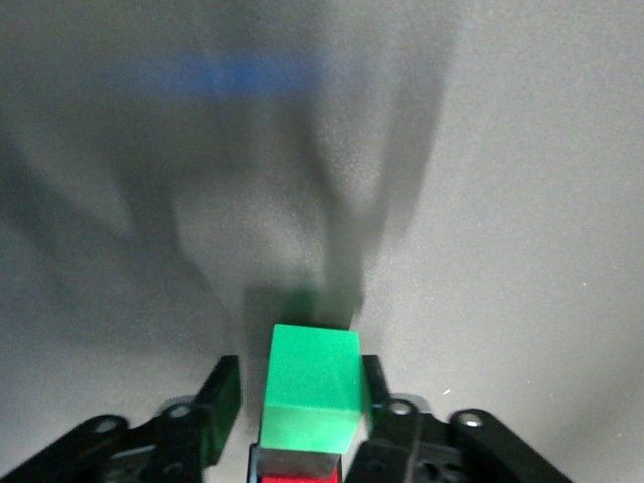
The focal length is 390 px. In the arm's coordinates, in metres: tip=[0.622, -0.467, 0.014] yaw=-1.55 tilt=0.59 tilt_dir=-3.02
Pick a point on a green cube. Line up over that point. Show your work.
Green cube: at (313, 382)
Spot straight below the gripper: (300, 393)
Error right in the image ≈ 0.006 m
Error up in the image ≈ 0.029 m
Image right, in the arm's axes = (cos(yaw), sin(yaw)) = (cos(-1.55), sin(-1.55)) = (0.021, -1.000)
Image up, in the arm's axes = (-sin(yaw), cos(yaw)) = (1.000, 0.021)
Move = error right × image right + error up × image up = 0.006 × (0.021, -1.000) + 0.029 × (1.000, 0.021) = (0.029, -0.005) m
Goal = tip + move = (0.622, -0.467) + (0.029, -0.005) = (0.651, -0.472) m
Length of the move = √(0.029² + (-0.005)²) = 0.029 m
Already lined up (within 0.02 m)? 0.029 ≥ 0.02, so no
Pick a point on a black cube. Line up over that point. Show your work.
Black cube: at (298, 462)
Spot straight below the gripper: (300, 393)
Error right in the image ≈ -0.002 m
Error up in the image ≈ -0.010 m
Image right, in the arm's axes = (cos(yaw), sin(yaw)) = (cos(-1.55), sin(-1.55)) = (0.021, -1.000)
Image up, in the arm's axes = (-sin(yaw), cos(yaw)) = (1.000, 0.021)
Move = error right × image right + error up × image up = -0.002 × (0.021, -1.000) + (-0.010) × (1.000, 0.021) = (-0.010, 0.002) m
Goal = tip + move = (0.622, -0.467) + (-0.010, 0.002) = (0.612, -0.465) m
Length of the move = √((-0.010)² + 0.002²) = 0.010 m
Already lined up (within 0.02 m)? 0.010 < 0.02, so yes
